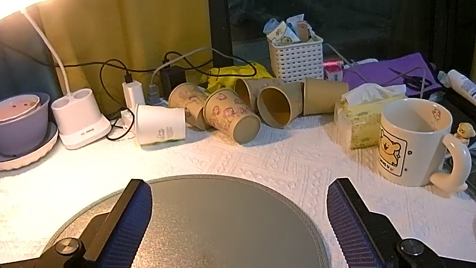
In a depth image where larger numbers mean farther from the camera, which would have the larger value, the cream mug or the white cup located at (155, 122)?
The white cup.
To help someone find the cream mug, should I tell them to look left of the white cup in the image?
No.
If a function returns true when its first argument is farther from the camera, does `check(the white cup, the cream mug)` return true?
Yes.
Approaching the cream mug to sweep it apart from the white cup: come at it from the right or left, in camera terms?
Left.
